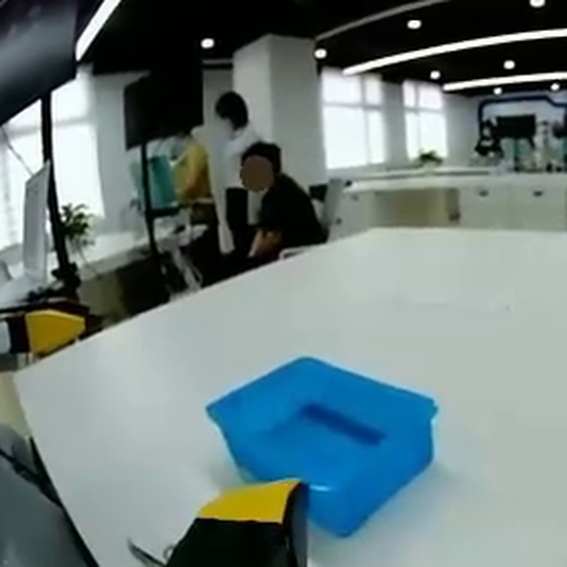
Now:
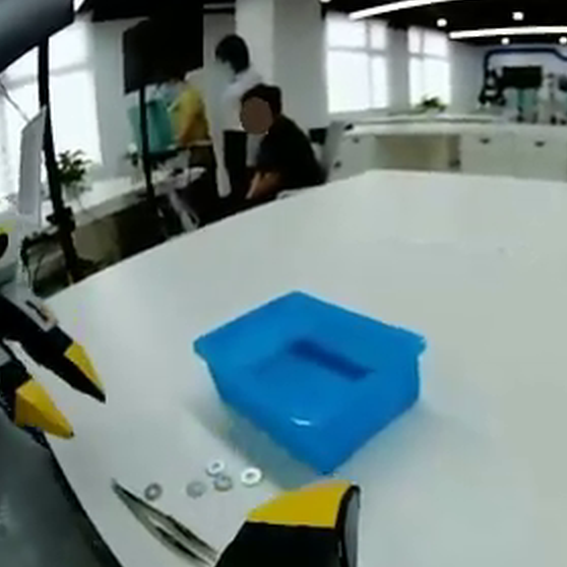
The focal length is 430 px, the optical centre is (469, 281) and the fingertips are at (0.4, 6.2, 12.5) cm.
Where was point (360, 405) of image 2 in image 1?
[376, 469]
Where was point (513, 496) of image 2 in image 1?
[530, 549]
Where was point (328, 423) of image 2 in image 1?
[345, 488]
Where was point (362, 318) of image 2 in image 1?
[373, 382]
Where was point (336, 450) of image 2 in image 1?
[354, 514]
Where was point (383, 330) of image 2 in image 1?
[394, 394]
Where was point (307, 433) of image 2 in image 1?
[325, 499]
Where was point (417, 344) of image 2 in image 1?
[430, 407]
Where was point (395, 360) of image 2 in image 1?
[408, 424]
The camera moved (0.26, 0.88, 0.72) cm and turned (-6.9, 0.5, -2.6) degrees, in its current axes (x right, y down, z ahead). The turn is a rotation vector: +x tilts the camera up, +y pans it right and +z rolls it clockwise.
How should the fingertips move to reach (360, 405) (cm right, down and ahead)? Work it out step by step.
Match in image 1: (376, 469)
Lens distortion: too large to triangulate
Depth by eye ~ 26.2 cm
Right of the camera ~ -7.0 cm
Down from the camera ~ 8.0 cm
Offset = (right, down, depth) - fingertips = (-7.0, 8.0, 26.2) - (0.4, 6.2, 12.5) = (-7.4, 1.8, 13.7) cm
Between the fingers? no
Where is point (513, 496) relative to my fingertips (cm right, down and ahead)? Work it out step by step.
Match in image 1: (530, 549)
Lens distortion: too large to triangulate
Depth by eye ~ 24.2 cm
Right of the camera ~ 2.7 cm
Down from the camera ~ 13.4 cm
Offset = (right, down, depth) - fingertips = (2.7, 13.4, 24.2) - (0.4, 6.2, 12.5) = (2.3, 7.2, 11.7) cm
Between the fingers? no
